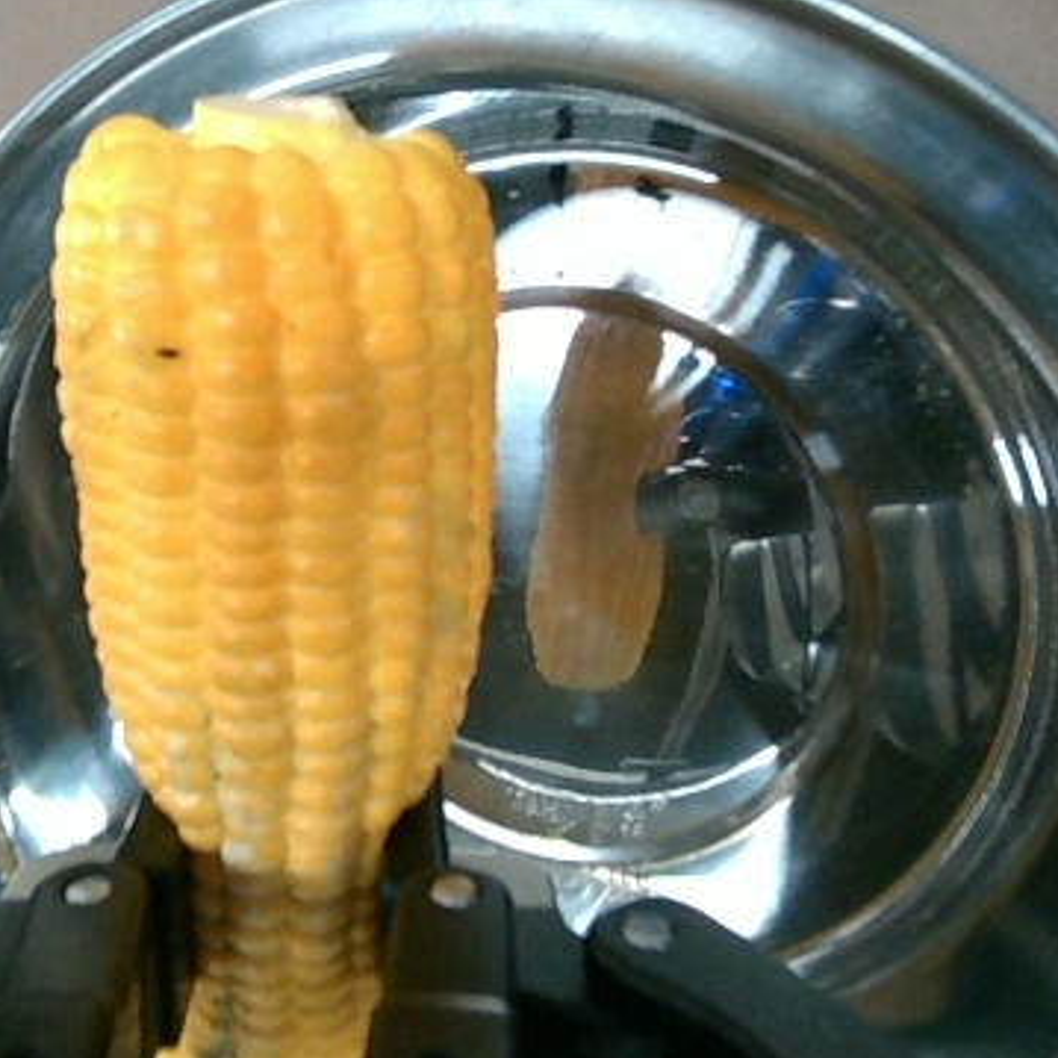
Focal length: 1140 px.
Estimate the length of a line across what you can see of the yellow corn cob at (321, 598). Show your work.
Real span: about 4.2 cm
Endpoints: (89, 598), (484, 598)
Span in pixels = 484 - 89 = 395 px
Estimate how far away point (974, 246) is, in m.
0.160
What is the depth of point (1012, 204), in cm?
15.5
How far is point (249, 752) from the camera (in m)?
0.119
